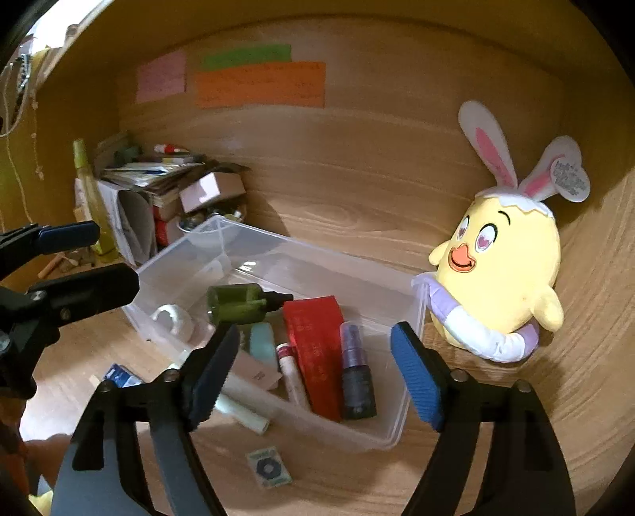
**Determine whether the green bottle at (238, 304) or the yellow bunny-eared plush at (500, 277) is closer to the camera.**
the yellow bunny-eared plush

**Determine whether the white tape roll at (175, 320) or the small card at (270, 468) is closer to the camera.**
the small card

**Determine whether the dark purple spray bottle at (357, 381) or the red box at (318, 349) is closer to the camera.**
the dark purple spray bottle

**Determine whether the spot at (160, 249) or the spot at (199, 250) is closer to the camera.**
the spot at (199, 250)

